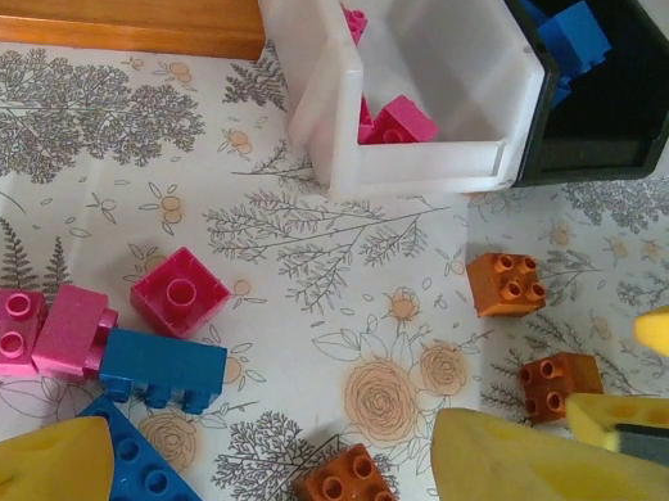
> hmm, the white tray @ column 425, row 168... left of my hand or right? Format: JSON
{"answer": "right"}
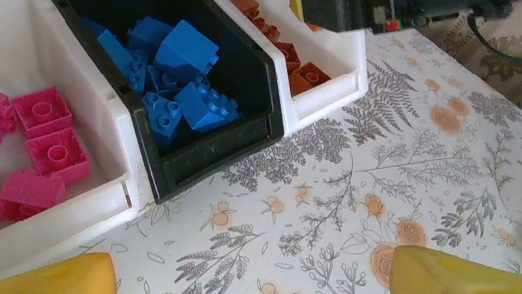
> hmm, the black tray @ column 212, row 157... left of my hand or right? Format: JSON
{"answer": "left"}
